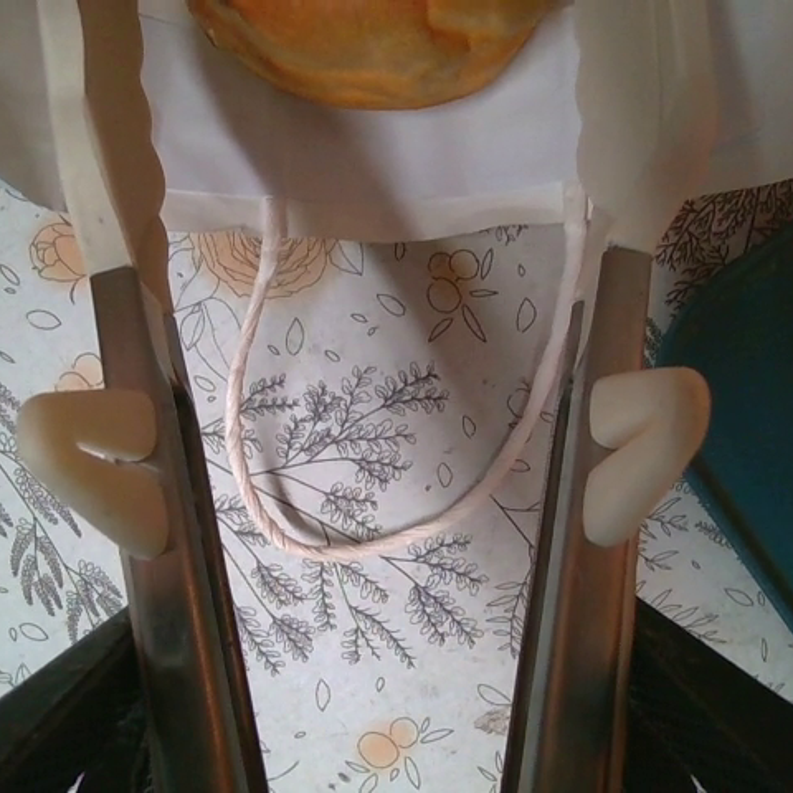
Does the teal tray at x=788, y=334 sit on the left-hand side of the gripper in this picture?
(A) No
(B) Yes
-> A
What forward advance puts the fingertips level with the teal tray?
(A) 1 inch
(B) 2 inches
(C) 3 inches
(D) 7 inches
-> C
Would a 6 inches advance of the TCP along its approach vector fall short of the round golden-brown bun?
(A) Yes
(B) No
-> B
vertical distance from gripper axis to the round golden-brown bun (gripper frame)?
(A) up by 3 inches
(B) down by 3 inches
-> A
